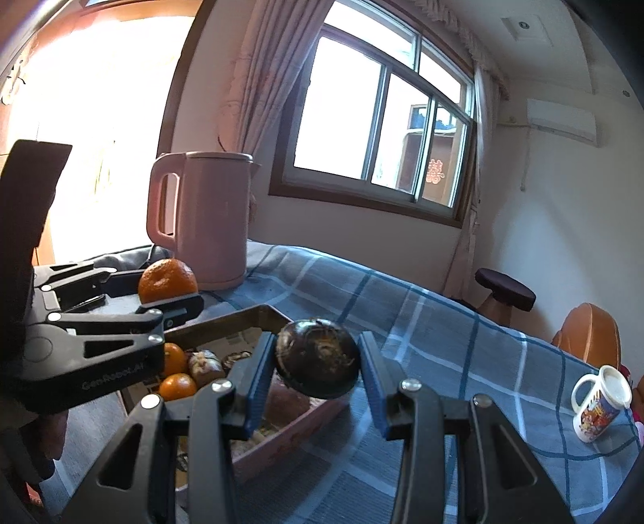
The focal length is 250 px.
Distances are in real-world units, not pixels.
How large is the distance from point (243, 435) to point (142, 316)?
0.088 m

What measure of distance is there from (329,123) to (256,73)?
565mm

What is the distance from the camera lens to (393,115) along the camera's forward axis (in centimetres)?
136.0

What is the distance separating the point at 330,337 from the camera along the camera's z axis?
4.39 inches

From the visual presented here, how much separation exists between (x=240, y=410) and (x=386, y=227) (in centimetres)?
163.9

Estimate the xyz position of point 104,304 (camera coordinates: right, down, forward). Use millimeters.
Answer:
(-318, 43, 270)

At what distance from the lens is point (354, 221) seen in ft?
4.723

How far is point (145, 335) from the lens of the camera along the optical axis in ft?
0.310

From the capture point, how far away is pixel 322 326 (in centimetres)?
11.7

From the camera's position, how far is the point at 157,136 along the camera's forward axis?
80.2 centimetres

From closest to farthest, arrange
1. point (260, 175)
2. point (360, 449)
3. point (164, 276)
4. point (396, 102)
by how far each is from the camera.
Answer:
point (164, 276) < point (360, 449) < point (260, 175) < point (396, 102)

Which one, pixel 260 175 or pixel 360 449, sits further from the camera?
pixel 260 175

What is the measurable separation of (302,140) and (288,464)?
133.9cm

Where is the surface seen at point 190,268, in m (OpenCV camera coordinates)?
(-0.207, -0.013, 0.377)

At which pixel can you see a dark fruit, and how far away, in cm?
(318,359), 10.3 cm

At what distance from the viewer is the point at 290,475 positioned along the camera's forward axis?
0.478ft

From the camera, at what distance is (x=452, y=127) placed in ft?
5.504

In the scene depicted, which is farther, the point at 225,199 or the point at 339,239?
the point at 339,239
